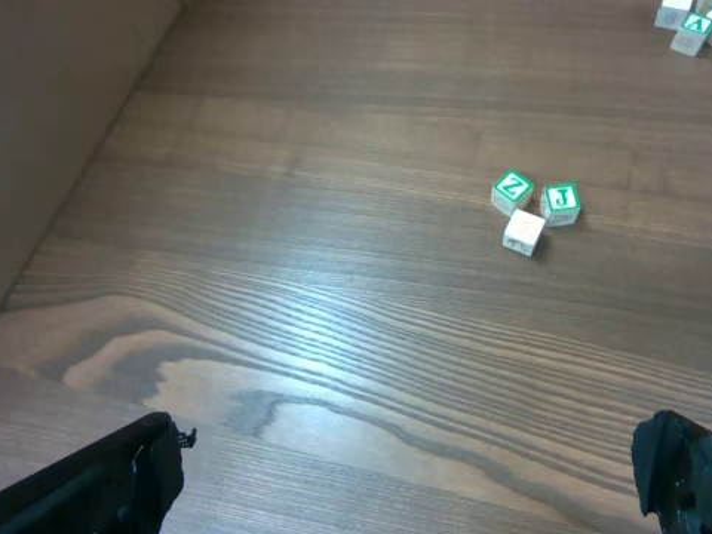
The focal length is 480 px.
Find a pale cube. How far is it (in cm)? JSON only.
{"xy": [524, 229], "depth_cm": 45.4}
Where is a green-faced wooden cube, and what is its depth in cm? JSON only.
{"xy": [559, 205], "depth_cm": 46.1}
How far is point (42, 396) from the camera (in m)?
0.470
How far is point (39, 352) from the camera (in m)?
0.490
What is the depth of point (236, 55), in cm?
64.0
